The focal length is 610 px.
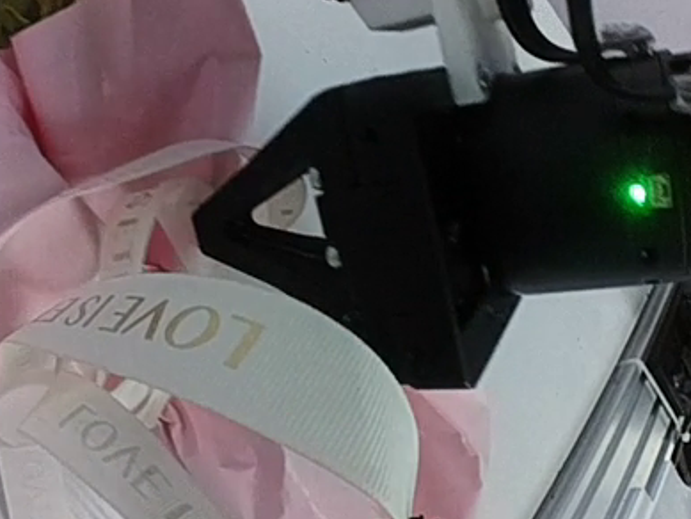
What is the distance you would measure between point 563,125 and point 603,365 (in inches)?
14.79

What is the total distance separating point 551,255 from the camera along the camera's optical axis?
12.6 centimetres

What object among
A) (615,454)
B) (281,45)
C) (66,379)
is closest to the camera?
(66,379)

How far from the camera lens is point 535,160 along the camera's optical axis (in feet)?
0.395

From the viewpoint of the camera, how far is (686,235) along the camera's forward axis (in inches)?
4.29

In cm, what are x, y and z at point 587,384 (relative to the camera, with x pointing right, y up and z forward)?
(17.8, -9.5, 42.0)

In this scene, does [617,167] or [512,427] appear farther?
[512,427]

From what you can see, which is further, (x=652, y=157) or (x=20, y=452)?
(x=20, y=452)

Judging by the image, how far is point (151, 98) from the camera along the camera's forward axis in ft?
0.651

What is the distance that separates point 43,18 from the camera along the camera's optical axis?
21.5 centimetres

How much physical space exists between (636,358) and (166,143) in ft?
1.351

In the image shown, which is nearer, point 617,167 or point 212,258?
point 617,167

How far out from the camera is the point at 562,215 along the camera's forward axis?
0.120m

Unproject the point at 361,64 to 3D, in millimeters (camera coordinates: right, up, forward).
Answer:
(9, 128, 385)

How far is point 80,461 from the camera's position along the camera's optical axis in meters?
0.137

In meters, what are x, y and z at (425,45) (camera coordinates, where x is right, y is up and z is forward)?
(0.058, 0.161, 0.433)

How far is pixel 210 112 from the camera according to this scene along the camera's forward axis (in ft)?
0.669

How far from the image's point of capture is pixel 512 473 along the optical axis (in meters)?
0.351

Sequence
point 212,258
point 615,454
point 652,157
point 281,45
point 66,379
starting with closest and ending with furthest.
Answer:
point 652,157 < point 66,379 < point 212,258 < point 281,45 < point 615,454

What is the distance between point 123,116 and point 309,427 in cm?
15.2

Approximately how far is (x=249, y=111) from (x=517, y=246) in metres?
0.117

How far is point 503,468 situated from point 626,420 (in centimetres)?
13.9

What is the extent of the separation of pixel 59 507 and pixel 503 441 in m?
0.256
